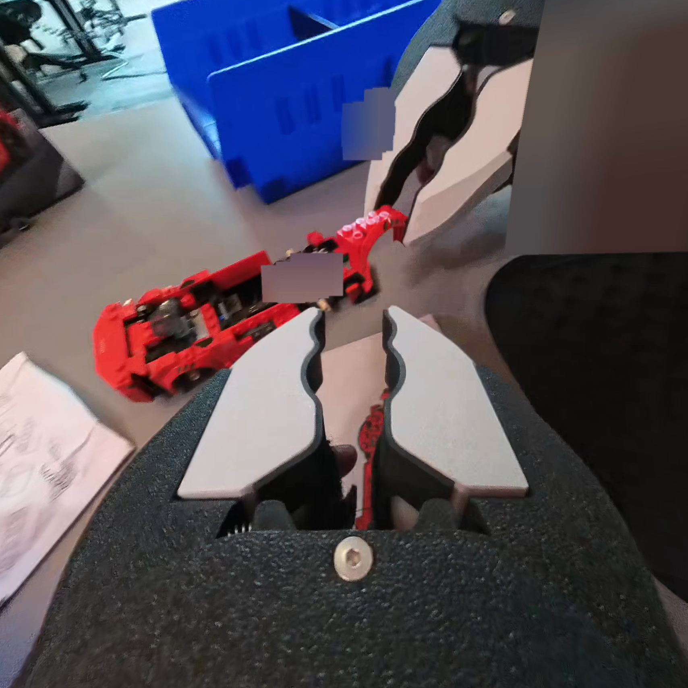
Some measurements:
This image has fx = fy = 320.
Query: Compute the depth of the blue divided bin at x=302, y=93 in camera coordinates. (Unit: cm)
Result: That's 22.9 centimeters.
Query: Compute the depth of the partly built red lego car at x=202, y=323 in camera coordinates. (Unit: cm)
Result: That's 21.2 centimeters.
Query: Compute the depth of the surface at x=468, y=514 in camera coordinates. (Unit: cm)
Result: That's 6.4 centimeters.
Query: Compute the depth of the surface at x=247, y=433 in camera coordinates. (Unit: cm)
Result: That's 7.7 centimeters.
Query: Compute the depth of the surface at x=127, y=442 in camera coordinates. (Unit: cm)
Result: That's 18.9 centimeters.
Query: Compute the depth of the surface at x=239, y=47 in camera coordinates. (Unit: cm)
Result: That's 34.5 centimeters.
